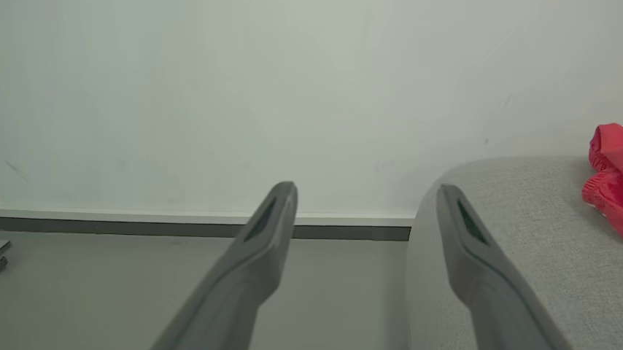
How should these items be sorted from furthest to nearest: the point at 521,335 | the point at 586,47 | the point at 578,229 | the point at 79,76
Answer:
1. the point at 79,76
2. the point at 586,47
3. the point at 578,229
4. the point at 521,335

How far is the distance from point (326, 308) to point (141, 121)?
1.734ft

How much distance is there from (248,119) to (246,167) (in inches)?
4.40

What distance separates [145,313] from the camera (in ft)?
2.390

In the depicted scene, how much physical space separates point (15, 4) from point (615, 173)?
3.151ft

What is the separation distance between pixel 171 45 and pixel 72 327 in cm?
55.2

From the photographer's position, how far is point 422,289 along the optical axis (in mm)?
380

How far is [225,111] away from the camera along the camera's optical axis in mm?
732

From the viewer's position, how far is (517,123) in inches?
24.99

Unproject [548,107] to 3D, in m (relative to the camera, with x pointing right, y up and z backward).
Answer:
(0.447, 0.129, -0.608)

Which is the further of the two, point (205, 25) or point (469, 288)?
point (205, 25)

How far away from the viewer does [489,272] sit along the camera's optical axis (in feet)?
0.238

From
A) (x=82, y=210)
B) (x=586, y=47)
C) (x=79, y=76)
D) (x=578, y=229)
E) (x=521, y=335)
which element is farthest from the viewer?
(x=82, y=210)

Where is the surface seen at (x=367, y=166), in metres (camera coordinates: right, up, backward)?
(0.116, 0.018, -0.740)

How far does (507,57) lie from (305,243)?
0.586 meters

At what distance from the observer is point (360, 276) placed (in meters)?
0.746

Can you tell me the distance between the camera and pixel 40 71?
0.759 meters

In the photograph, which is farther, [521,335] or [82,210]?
[82,210]

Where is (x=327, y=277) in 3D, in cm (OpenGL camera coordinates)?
(3.2, -21.6, -75.3)

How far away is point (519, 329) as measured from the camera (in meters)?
0.060

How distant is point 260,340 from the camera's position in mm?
644

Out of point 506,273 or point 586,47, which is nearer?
point 506,273

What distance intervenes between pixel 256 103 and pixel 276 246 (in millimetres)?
650
